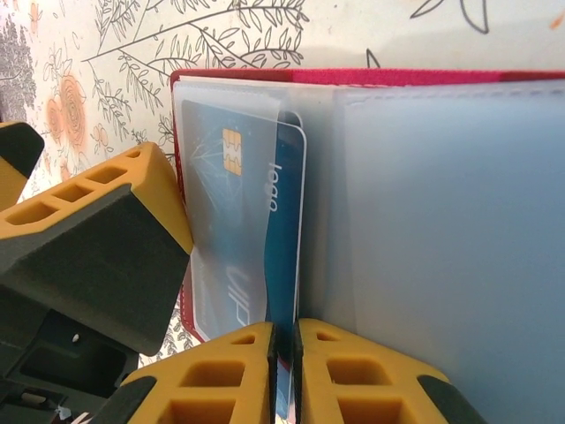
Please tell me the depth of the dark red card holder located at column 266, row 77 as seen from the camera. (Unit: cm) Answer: 9.2
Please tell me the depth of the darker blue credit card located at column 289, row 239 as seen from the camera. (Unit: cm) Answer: 8.8
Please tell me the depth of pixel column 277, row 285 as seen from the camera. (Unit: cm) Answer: 9.3
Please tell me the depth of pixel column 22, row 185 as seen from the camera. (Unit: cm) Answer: 17.8
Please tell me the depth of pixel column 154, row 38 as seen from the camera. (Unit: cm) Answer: 13.0
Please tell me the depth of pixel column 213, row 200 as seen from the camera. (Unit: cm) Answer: 11.2
